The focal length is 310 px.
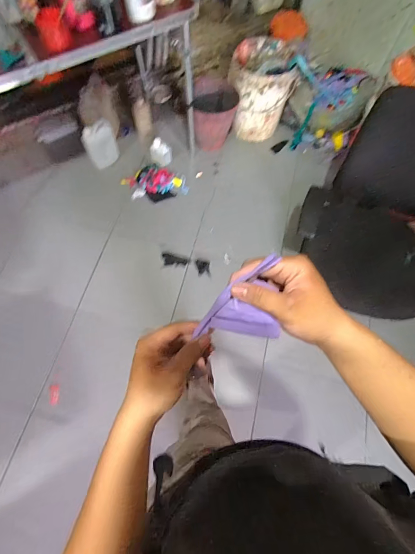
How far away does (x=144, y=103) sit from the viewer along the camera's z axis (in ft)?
4.821

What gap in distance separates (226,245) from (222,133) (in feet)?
1.850

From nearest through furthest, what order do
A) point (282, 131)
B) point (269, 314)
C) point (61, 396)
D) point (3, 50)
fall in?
point (269, 314) → point (3, 50) → point (61, 396) → point (282, 131)

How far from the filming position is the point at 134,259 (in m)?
1.421

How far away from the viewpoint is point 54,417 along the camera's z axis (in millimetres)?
1145

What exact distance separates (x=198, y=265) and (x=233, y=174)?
0.581 meters

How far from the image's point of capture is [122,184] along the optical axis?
1.508 metres

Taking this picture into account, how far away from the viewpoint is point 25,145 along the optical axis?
5.110 feet

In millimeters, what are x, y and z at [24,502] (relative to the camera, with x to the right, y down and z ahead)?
(-619, 758, 1048)

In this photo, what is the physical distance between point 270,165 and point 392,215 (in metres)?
0.642

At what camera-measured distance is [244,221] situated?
5.013ft

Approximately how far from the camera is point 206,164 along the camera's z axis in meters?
1.574

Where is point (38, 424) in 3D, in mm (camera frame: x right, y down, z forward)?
(-621, 538, 1132)

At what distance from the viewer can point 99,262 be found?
1.388 metres

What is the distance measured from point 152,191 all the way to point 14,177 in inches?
29.02

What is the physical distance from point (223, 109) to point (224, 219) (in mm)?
528

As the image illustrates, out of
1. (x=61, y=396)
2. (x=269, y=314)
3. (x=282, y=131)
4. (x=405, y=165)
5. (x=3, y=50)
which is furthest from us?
(x=282, y=131)

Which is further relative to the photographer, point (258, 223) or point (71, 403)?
point (258, 223)

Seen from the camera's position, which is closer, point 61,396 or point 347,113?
point 61,396

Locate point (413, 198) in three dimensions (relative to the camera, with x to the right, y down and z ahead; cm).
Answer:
(88.8, -34.1, 136.9)

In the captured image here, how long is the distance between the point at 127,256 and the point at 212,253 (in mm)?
397

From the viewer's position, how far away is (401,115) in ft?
4.172

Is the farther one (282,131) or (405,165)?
(282,131)
